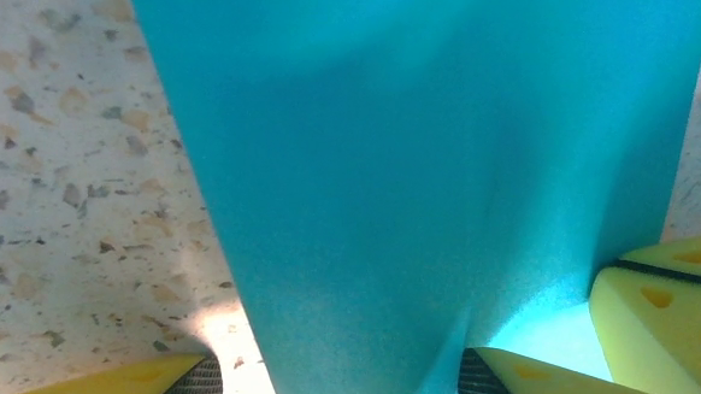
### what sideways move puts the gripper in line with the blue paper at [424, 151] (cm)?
right by 1.5 cm

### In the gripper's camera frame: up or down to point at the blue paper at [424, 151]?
up

